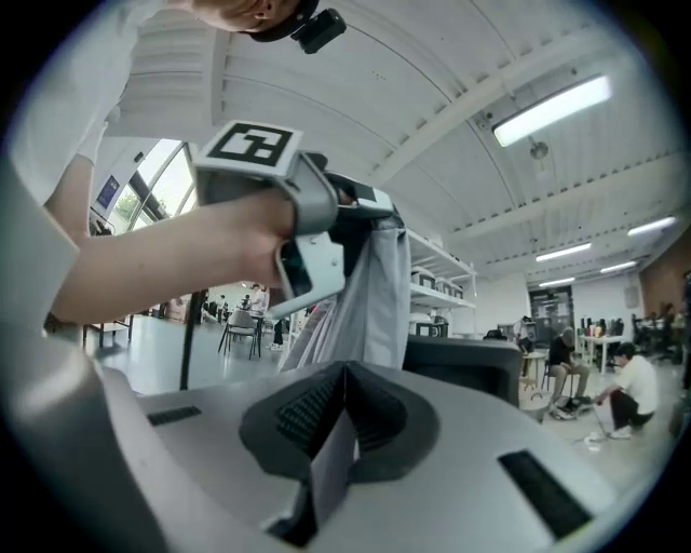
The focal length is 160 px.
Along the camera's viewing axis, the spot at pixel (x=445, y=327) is 1.5 m out.
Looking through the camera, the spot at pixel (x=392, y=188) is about 2.0 m away.
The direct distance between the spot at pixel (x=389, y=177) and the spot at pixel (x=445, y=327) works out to 1.7 m.
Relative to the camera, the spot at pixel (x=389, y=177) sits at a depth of 1.6 m.
